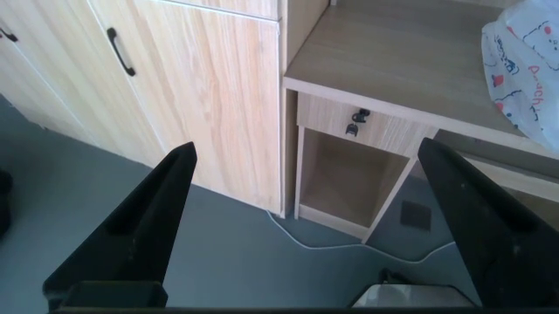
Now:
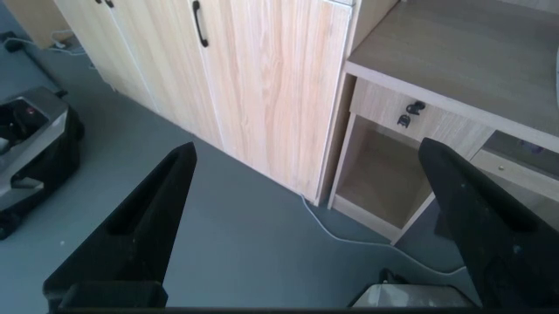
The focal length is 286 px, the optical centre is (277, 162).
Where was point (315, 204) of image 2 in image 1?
[282, 216]
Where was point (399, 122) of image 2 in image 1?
[348, 131]
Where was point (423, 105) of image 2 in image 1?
[367, 113]
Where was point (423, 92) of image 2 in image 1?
[365, 100]
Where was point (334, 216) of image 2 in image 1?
[303, 225]
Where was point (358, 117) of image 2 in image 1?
[307, 129]
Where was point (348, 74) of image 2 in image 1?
[288, 90]
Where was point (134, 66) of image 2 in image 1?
[58, 102]
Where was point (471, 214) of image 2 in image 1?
on the gripper
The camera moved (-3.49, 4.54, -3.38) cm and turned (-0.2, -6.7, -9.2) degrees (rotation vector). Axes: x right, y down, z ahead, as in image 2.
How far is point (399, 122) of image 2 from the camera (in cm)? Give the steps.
Same point in image 1: (348, 131)
Lens distortion: small
Corrected for the turn = (348, 131) rotated by (0.2, 6.7, 9.2) degrees = (389, 144)
Parallax in y = 144 − 122 = 22 px
Pixels from centre = 144 − 162 = -18 px
Depth = (focal length × move down − pixels from centre × move ahead) / parallax = (286 × 4.54 − (-18) × (-3.38)) / 22 = (1298.44 − 60.84) / 22 = 1237.6 / 22 = 56.3 cm
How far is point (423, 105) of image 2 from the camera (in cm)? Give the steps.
Same point in image 1: (367, 113)
Lens distortion: small
Corrected for the turn = (367, 113) rotated by (0.2, 6.7, 9.2) degrees = (413, 128)
Parallax in y = 128 − 105 = 23 px
Pixels from centre = 128 − 162 = -34 px
Depth = (focal length × move down − pixels from centre × move ahead) / parallax = (286 × 4.54 − (-34) × (-3.38)) / 23 = (1298.44 − 114.92) / 23 = 1183.52 / 23 = 51.5 cm
